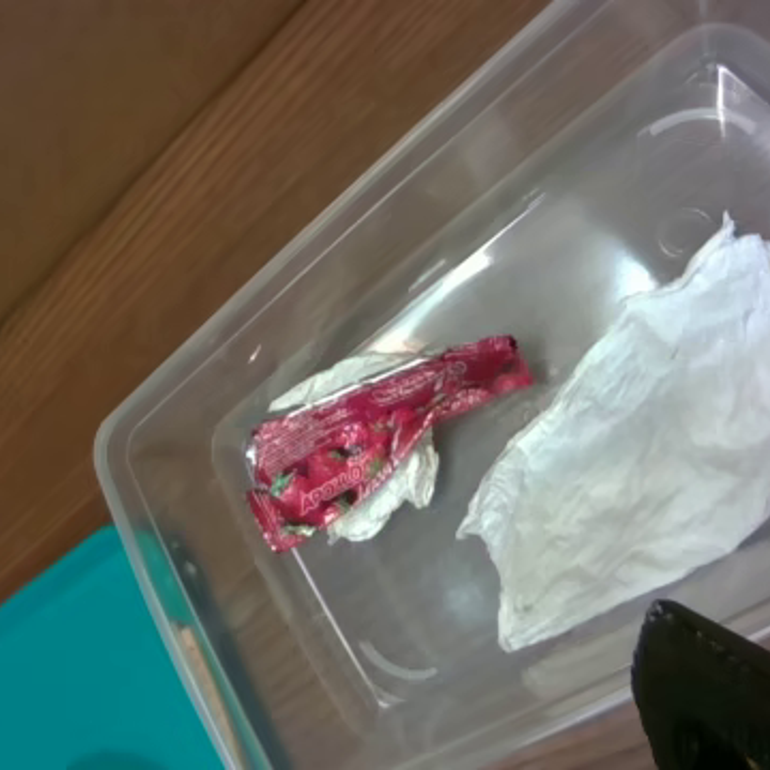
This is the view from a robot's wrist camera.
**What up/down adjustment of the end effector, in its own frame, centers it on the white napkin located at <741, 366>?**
down by 3.2cm

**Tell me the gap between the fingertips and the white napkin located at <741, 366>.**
24.1cm

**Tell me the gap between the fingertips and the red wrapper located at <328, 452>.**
22.0cm

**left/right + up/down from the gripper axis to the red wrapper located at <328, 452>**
right by 1.2cm, then down by 8.8cm

